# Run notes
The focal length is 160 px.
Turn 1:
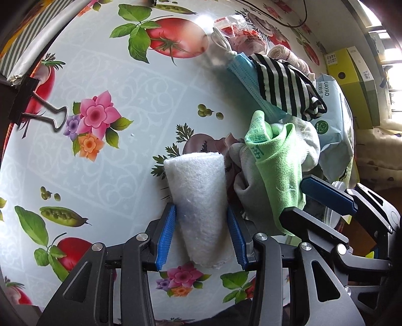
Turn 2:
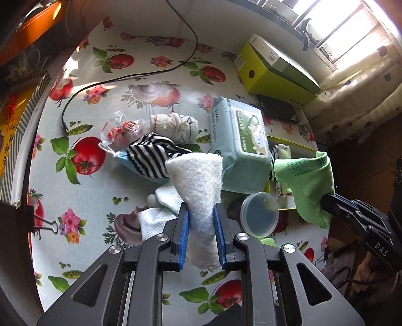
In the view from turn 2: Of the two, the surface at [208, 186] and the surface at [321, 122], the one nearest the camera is the surface at [208, 186].
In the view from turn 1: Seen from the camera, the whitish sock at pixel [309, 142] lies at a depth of 13.2cm.
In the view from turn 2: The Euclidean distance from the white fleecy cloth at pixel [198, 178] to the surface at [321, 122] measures 66.9cm.
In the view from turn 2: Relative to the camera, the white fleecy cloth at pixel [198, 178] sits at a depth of 11.0cm.
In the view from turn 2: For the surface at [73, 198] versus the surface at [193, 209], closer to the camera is the surface at [193, 209].
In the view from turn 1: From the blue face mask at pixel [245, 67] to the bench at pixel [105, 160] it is 14.9cm.
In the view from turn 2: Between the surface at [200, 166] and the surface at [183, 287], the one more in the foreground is the surface at [200, 166].
